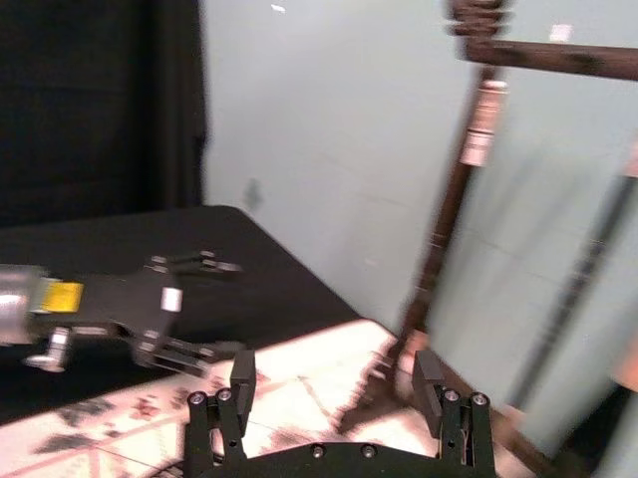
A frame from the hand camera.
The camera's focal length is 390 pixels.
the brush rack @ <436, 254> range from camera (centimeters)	34.9
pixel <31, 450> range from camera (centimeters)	31.7
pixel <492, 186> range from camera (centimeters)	38.4
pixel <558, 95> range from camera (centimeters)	32.1
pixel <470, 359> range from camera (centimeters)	43.6
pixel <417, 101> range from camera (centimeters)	45.3
